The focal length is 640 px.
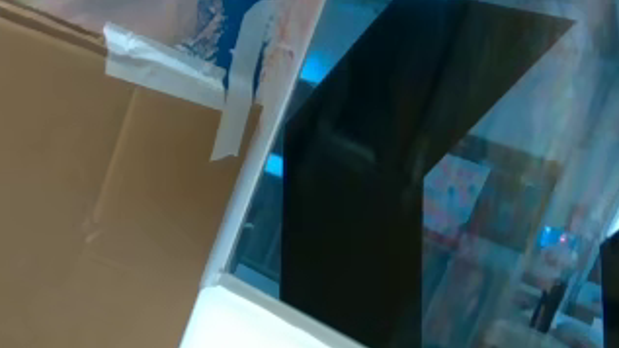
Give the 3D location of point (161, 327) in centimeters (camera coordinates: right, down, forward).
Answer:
(-20.0, 20.6, 82.9)

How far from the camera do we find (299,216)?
86.3 centimetres

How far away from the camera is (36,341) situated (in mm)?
645

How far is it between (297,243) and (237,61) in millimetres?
253

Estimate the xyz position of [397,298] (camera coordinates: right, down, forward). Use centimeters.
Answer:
(10.7, 15.3, 77.9)

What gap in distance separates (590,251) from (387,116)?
279mm

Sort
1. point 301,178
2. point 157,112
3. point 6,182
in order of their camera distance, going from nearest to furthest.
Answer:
point 6,182, point 157,112, point 301,178

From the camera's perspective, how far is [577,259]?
0.685m

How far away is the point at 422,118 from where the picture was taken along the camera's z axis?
30.77 inches

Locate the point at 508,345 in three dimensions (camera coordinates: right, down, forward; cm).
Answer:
(22.1, 19.1, 70.9)

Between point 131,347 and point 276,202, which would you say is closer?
point 131,347

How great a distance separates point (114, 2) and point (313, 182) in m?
0.361

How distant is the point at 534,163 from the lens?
2.343 feet

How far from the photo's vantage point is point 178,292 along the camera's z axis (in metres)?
0.839

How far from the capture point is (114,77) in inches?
24.80

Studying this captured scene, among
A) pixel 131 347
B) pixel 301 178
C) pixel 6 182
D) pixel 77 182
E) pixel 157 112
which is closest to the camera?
pixel 6 182

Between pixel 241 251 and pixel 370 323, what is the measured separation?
0.710ft

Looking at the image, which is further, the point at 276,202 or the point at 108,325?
the point at 276,202

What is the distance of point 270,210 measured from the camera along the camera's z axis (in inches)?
34.90

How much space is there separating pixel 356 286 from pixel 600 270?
281mm

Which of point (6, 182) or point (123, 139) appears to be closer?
point (6, 182)

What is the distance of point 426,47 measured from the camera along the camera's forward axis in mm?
784
